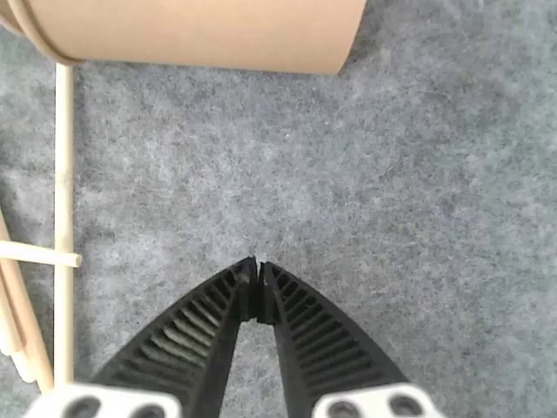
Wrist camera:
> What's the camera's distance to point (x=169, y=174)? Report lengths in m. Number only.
0.145
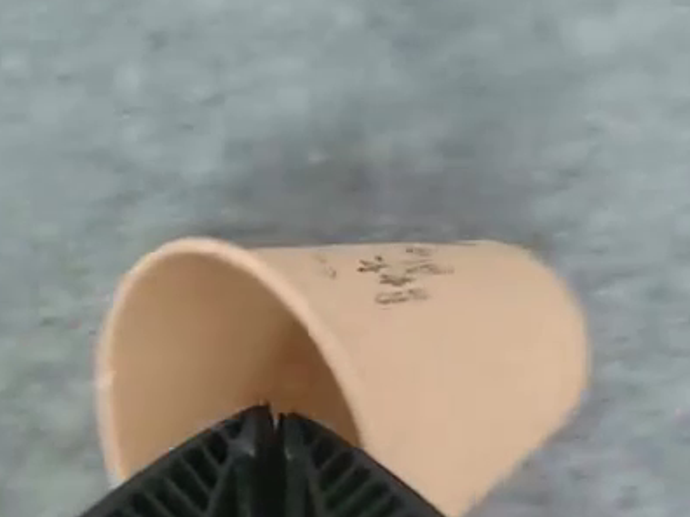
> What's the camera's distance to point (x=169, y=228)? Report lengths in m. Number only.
0.204
